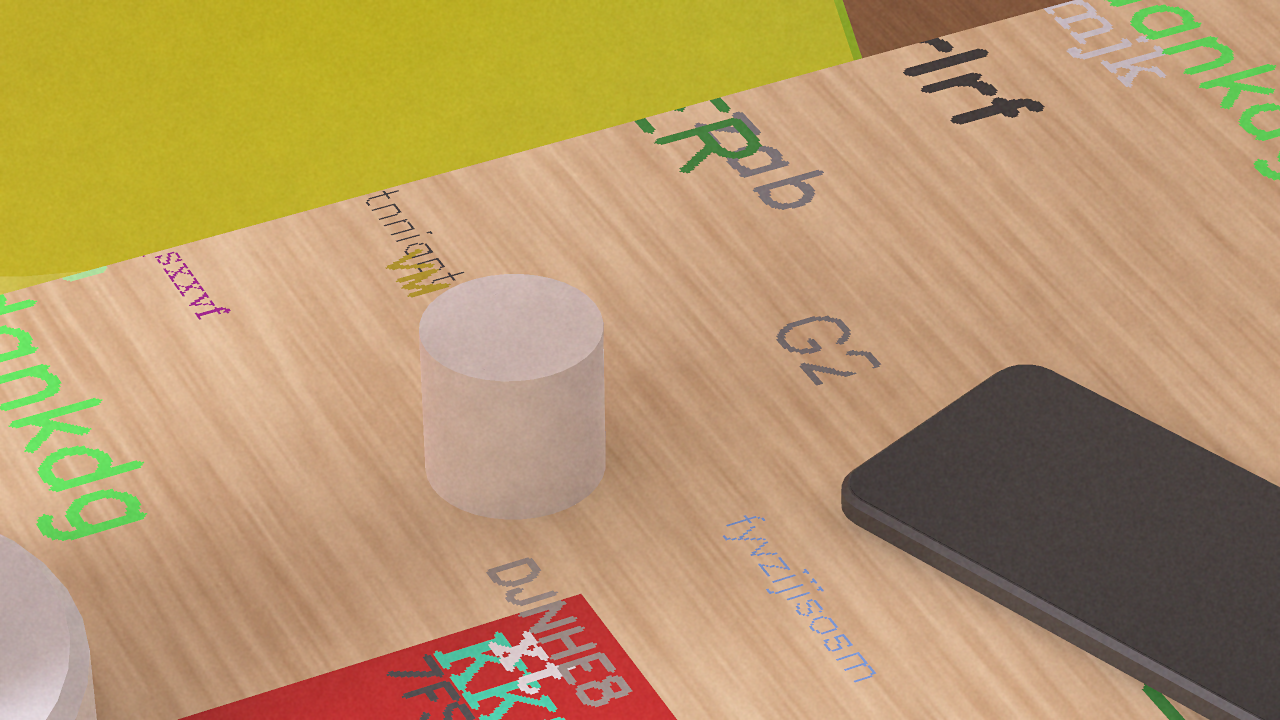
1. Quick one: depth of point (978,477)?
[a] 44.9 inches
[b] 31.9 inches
[a]
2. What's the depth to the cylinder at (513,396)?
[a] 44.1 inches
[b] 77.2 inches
[a]
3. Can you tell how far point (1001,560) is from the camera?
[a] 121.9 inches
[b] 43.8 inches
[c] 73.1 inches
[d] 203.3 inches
[b]
